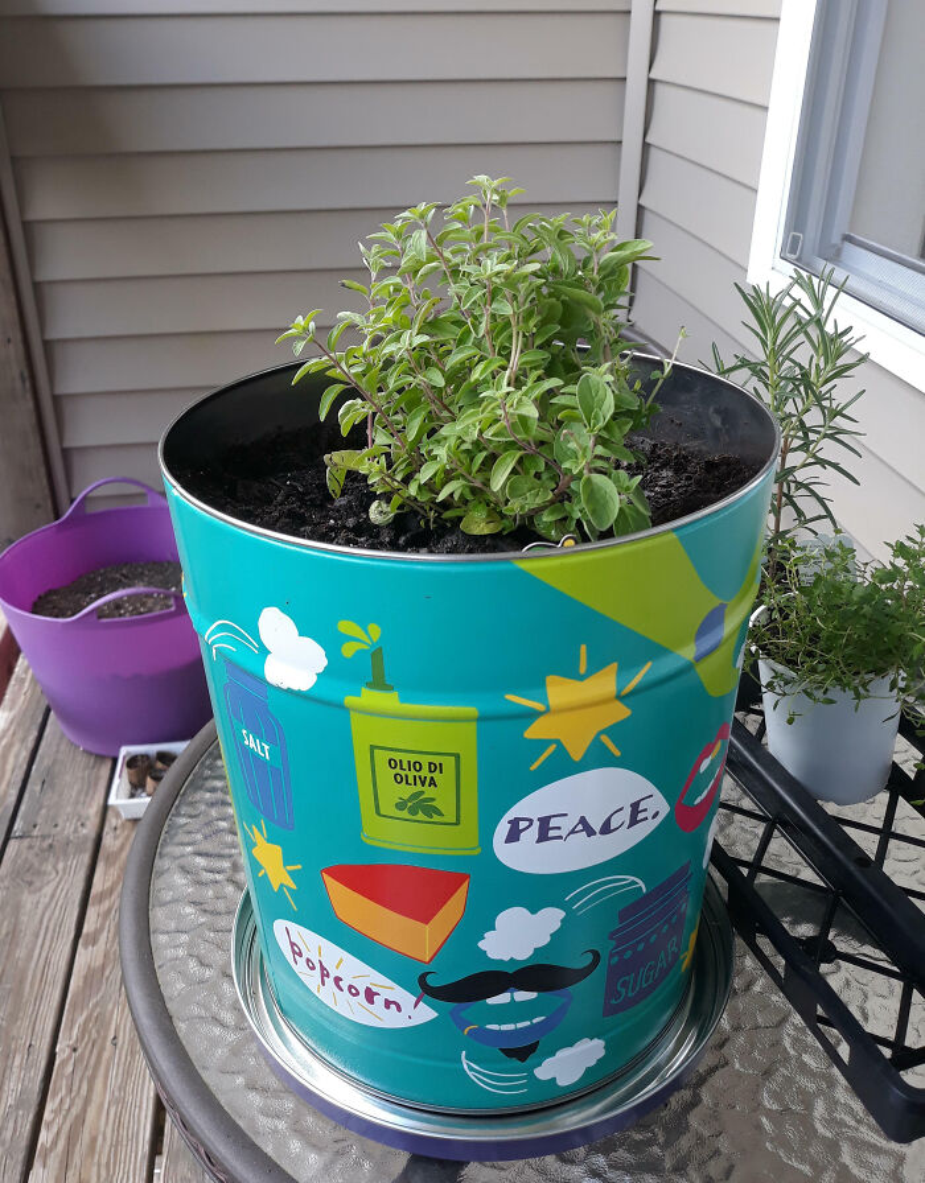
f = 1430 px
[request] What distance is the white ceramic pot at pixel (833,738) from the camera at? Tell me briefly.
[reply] The z-distance from the camera to the white ceramic pot at pixel (833,738) is 0.808 m.
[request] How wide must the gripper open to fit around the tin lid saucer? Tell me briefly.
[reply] The span of the tin lid saucer from edge to edge is 0.213 m.
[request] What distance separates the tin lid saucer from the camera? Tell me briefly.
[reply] The camera is separated from the tin lid saucer by 0.691 m.
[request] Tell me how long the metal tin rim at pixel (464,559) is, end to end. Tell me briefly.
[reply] The longest visible dimension of the metal tin rim at pixel (464,559) is 0.227 m.
